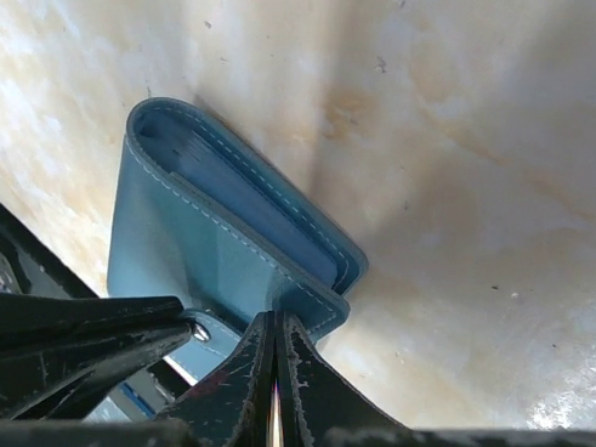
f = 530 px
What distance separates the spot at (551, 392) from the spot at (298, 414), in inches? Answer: 2.7
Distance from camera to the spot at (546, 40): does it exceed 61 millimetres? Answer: yes
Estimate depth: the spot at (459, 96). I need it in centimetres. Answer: 9.3
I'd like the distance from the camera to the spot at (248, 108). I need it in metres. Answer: 0.132
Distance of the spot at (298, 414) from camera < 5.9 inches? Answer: yes
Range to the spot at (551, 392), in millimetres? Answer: 114
